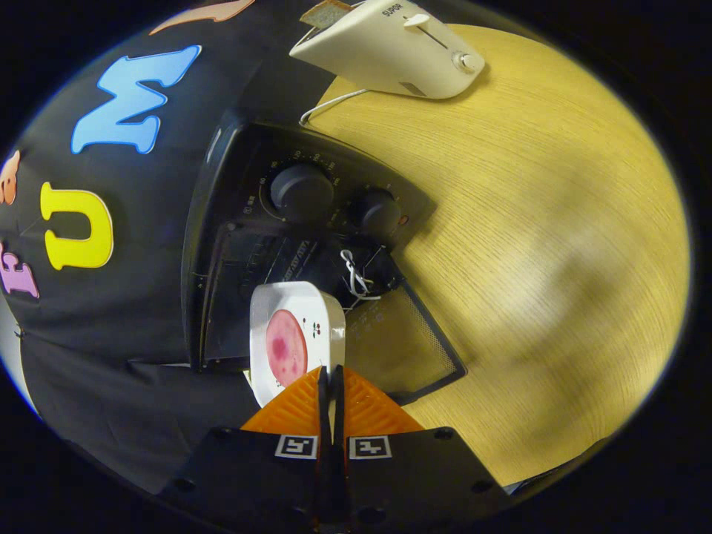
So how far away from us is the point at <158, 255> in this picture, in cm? 49.2 centimetres.
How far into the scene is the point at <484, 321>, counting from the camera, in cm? 17.4 centimetres.
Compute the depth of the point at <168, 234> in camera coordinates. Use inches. 18.8 inches.
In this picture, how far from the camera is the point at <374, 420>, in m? 0.082 metres.
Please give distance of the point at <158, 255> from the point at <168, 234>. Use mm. 84 millimetres.
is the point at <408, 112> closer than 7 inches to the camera No.
